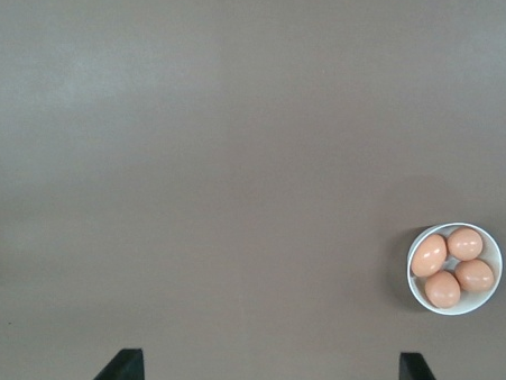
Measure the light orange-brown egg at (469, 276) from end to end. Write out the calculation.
Actual span ~ 4.4 cm
Endpoints: (456, 276), (493, 276)
Span in pixels = 493 - 456 = 37 px
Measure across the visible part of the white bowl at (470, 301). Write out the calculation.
Actual span ~ 11.7 cm
Endpoints: (454, 223), (454, 315)
Span in pixels = 315 - 223 = 92 px
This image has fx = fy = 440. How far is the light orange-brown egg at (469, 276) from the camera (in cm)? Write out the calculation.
Depth = focal length * actual span / span in pixels = 440 * 4.4 / 37 = 52.3 cm
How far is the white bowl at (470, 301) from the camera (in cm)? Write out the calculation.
Depth = focal length * actual span / span in pixels = 440 * 11.7 / 92 = 56.0 cm
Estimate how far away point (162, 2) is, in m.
0.520
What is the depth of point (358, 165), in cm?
55.9
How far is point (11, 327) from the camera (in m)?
0.587
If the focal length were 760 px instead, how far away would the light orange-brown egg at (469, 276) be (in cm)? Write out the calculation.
Depth = focal length * actual span / span in pixels = 760 * 4.4 / 37 = 90.4 cm
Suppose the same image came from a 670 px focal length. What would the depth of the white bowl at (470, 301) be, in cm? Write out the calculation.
Depth = focal length * actual span / span in pixels = 670 * 11.7 / 92 = 85.2 cm
